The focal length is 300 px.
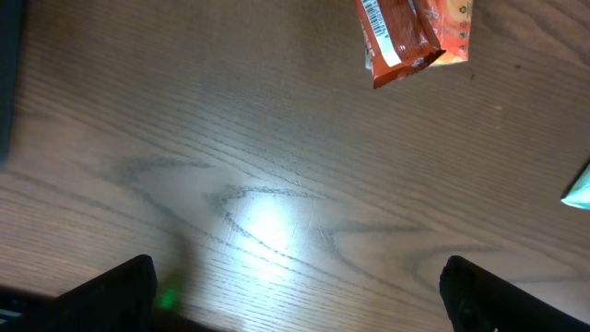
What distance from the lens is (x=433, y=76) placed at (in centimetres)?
25.1

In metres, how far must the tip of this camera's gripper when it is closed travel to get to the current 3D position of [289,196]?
0.189

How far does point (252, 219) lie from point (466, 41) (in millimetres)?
232

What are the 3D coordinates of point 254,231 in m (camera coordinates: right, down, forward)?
(-0.041, 0.063, 0.295)

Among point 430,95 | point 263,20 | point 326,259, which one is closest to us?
point 263,20

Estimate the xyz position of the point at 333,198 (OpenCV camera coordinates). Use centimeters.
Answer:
(3.5, 3.0, 28.6)

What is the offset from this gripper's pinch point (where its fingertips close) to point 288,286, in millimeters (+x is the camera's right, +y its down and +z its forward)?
(-8, 93, 222)

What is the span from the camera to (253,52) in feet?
0.798

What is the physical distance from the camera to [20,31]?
0.236 metres

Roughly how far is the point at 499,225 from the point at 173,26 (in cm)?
35.1

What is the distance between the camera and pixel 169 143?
266mm

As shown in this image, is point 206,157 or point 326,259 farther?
point 326,259

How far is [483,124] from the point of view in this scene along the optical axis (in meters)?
0.265

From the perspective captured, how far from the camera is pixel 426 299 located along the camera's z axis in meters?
0.325

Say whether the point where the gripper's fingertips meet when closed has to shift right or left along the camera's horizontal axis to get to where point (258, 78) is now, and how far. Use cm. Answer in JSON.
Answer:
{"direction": "left", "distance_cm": 3.1}

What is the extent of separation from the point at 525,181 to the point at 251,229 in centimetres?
26.8

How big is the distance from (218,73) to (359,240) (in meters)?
0.205

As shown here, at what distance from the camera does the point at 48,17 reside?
0.233 metres

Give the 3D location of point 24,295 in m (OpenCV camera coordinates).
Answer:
(-0.290, 0.137, 0.316)

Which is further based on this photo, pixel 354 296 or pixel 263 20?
pixel 354 296

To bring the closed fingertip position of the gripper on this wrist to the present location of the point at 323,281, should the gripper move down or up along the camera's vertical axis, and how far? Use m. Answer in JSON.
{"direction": "down", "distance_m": 0.088}

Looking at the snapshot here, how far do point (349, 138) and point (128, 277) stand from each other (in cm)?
21.5

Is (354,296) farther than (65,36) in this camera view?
Yes

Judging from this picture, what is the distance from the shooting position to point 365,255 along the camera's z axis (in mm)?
307

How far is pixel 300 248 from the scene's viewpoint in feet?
0.993

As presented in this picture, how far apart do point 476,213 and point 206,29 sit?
0.299 meters

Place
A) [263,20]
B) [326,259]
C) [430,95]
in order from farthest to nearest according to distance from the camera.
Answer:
[326,259] → [430,95] → [263,20]
